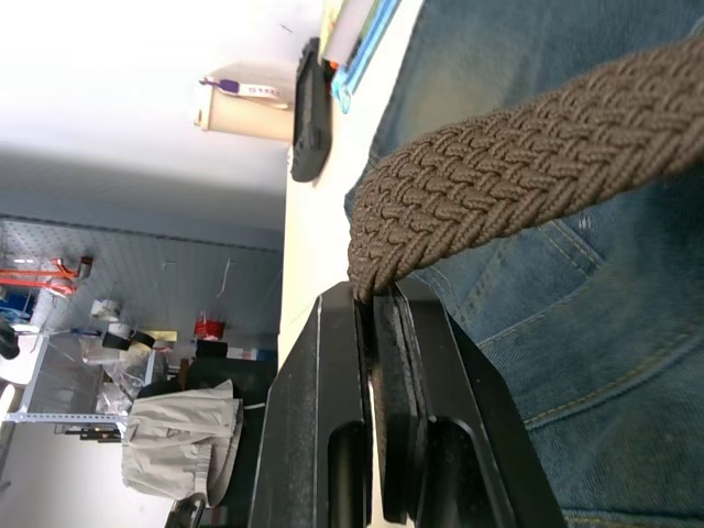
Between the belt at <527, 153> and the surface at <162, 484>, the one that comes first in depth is the belt at <527, 153>.
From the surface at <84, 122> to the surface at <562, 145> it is 39 inches.
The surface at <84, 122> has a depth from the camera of 33 inches.
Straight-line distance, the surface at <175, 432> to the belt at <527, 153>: 55 inches.
